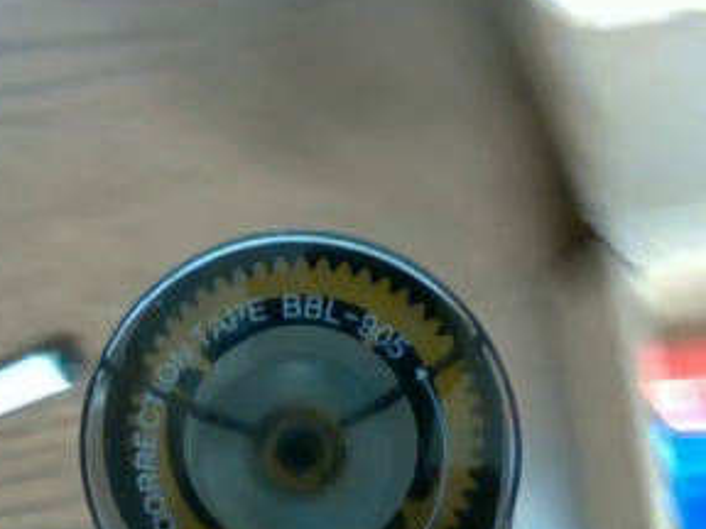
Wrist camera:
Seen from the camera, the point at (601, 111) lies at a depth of 0.317 m.
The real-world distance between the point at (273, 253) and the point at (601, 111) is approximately 0.257 m.
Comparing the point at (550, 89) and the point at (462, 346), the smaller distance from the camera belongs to the point at (462, 346).
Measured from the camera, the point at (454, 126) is 0.320 m away.
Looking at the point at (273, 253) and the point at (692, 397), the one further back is the point at (692, 397).
